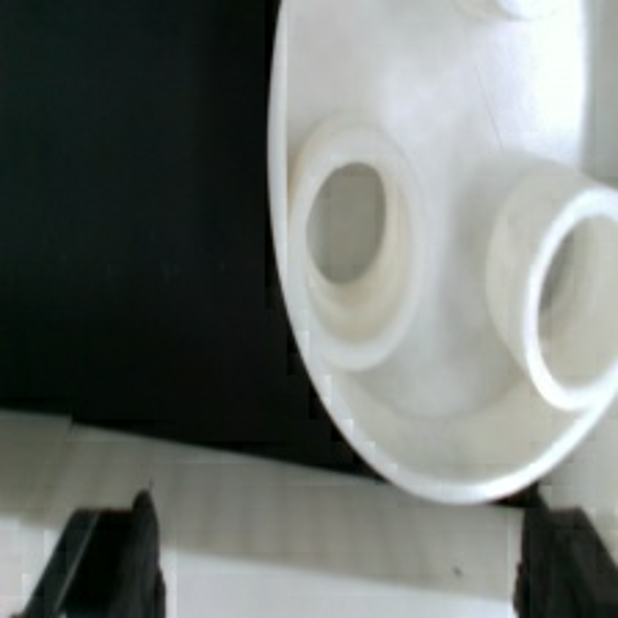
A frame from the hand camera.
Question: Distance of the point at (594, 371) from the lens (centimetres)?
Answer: 11.6 centimetres or so.

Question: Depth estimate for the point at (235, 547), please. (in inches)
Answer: Depth: 4.5 inches.

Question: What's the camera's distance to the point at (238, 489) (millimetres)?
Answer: Roughly 128 millimetres from the viewpoint.

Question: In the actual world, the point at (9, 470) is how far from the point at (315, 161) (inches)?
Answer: About 3.5 inches, straight-line.

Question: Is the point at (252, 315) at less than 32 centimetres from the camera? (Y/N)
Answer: Y

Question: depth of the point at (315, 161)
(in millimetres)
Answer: It's about 100 millimetres away.

